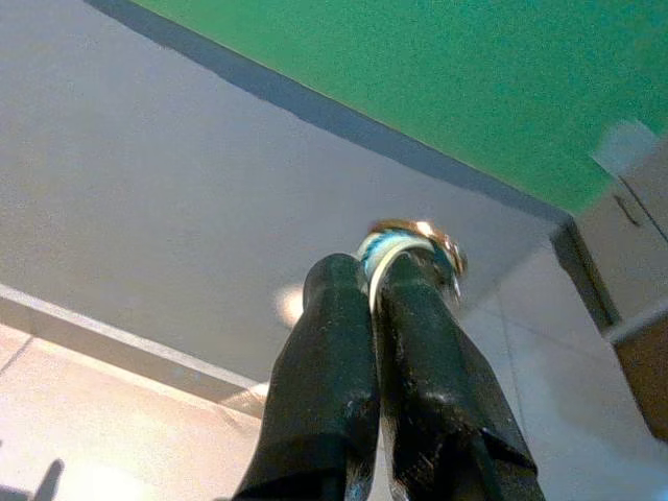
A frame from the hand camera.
<question>Determine whether the spot at (22, 422) is positioned farther from the camera than the keys seen at (412, 237).</question>
<answer>yes</answer>
<question>Determine whether the spot at (217, 402) is positioned farther from the camera than the spot at (156, 31).</question>
<answer>yes</answer>
<question>Determine whether the spot at (210, 450) is positioned farther from the camera than the spot at (55, 261).</question>
<answer>yes</answer>
<question>Looking at this photo, what's the depth of the spot at (293, 338)?</question>
<answer>about 69 mm</answer>
<question>What is the distance between the camera and the spot at (350, 301)?</question>
<answer>about 73 mm</answer>
<question>Between the keys seen at (412, 237) and the spot at (22, 422), what's the distance?</question>
<answer>about 836 mm</answer>
